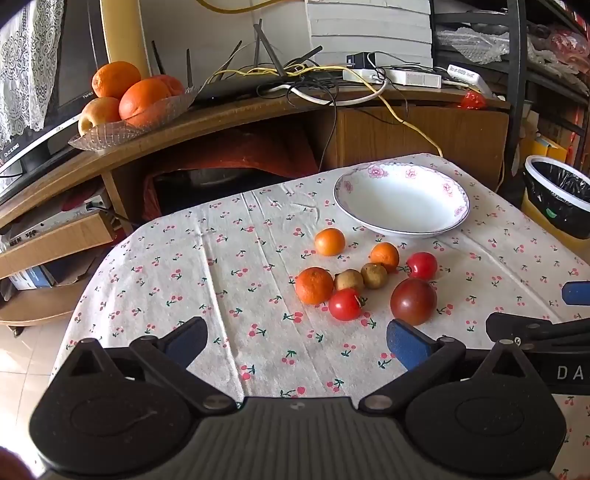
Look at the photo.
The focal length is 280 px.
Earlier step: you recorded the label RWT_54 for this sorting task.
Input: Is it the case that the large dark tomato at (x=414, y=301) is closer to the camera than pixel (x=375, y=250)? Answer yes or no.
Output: yes
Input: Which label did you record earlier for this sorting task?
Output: The label recorded earlier was RWT_54.
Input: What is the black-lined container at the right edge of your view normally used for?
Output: It is normally used for holding rubbish.
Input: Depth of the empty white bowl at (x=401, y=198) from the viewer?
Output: 36.9 cm
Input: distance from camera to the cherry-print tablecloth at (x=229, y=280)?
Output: 29.1 cm
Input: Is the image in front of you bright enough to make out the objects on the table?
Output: Yes, the scene is well lit and the objects on the table are clear.
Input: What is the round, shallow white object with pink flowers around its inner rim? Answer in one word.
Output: Bowl
